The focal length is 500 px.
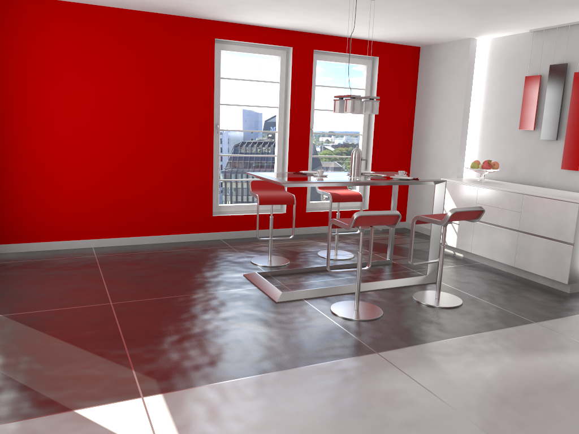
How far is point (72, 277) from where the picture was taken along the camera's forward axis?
4.59 meters

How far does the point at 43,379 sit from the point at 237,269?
2432 millimetres

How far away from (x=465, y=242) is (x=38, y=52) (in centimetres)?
505

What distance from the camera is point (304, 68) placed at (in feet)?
20.9

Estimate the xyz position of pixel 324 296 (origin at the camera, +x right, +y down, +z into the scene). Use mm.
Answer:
(305, 687, 4333)

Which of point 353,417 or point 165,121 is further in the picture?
point 165,121

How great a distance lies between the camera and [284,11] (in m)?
5.17

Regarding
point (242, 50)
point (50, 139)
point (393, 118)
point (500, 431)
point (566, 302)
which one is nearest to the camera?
point (500, 431)

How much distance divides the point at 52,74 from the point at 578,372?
5.33 m

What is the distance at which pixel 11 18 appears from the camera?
16.2 feet

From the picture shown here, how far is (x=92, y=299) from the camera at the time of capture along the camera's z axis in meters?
4.06

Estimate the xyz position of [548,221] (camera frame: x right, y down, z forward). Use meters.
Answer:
(2.49, 0.05, 4.82)

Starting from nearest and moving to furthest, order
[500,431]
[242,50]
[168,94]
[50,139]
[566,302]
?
[500,431] < [566,302] < [50,139] < [168,94] < [242,50]

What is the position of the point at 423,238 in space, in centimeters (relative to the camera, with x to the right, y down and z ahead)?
(183, 29, 684)

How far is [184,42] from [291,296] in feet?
10.7

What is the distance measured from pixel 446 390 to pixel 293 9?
3.90m

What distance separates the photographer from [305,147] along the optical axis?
21.6 feet

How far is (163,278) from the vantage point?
466cm

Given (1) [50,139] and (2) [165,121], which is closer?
(1) [50,139]

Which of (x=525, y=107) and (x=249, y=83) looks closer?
(x=525, y=107)

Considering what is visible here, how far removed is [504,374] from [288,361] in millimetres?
1325

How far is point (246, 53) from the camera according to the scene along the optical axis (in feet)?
20.2

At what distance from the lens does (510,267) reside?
17.4 ft
